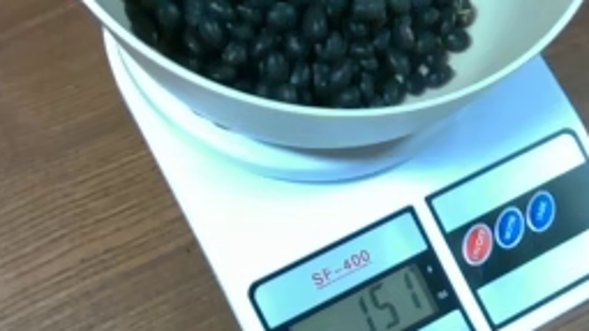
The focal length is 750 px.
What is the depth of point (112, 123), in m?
0.288
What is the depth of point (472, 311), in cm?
27.6
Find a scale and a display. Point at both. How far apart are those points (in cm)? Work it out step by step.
Scale: pixel (398, 269), depth ≈ 27.2 cm
Display: pixel (377, 313), depth ≈ 26.9 cm
Gap across the image ≈ 1.7 cm
Depth gap = 27.2 - 26.9 = 0.3 cm
Straight-line distance = √(gap across the image² + depth gap²) = √(1.7² + 0.3²) = 1.7 cm
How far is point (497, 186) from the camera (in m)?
0.283
